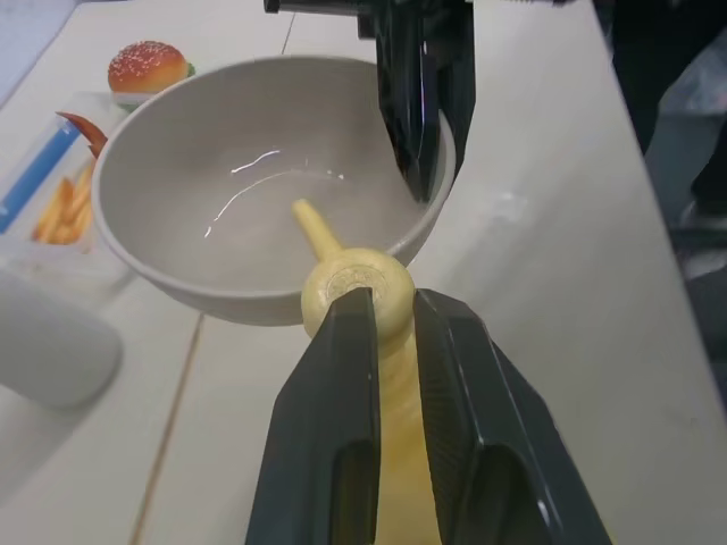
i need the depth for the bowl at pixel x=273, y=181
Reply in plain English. The depth is 20.4 cm.
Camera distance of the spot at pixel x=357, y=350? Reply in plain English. Somewhere near 7.1 cm.
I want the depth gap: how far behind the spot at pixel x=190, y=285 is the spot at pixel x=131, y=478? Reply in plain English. Depth difference is 17.2 cm.
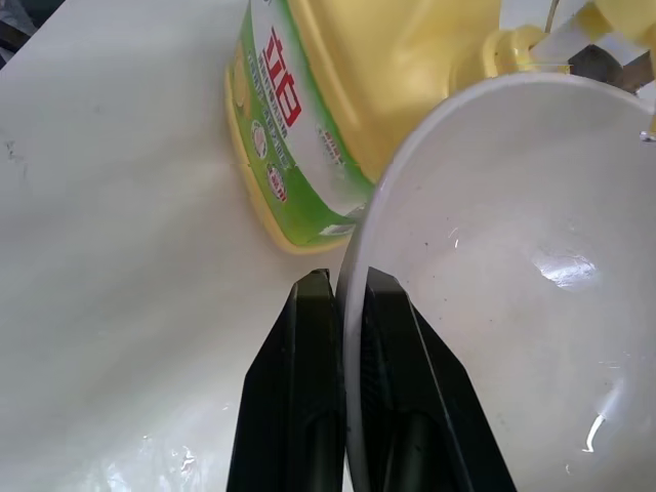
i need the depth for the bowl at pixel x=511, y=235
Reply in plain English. The depth is 13.7 cm.
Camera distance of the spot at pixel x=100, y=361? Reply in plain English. Somewhere near 22.6 cm.
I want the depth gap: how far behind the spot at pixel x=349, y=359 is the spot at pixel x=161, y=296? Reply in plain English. Depth difference is 17.2 cm.
